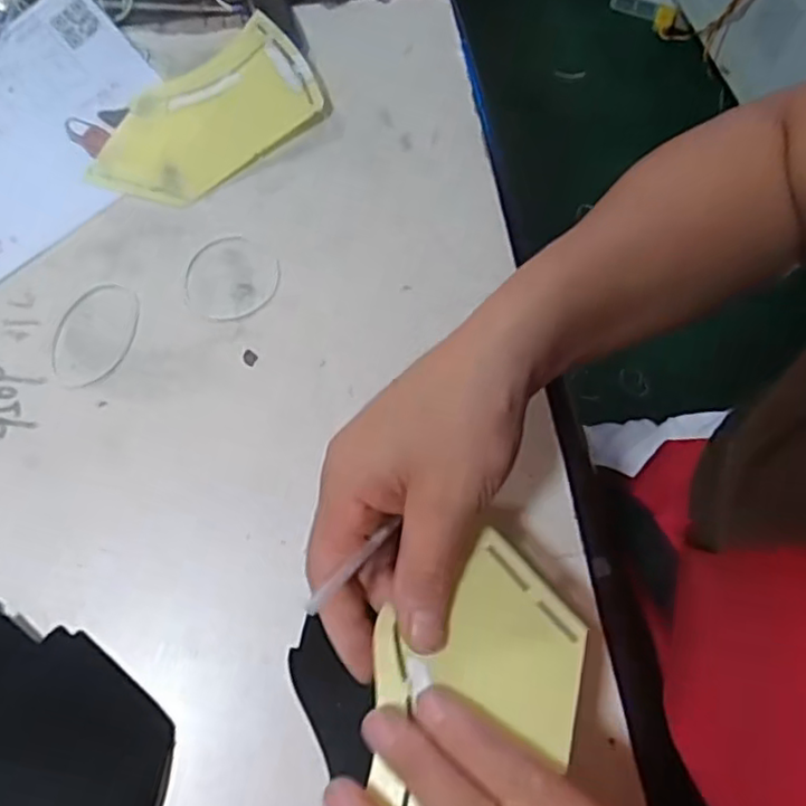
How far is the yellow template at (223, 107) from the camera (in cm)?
43.5
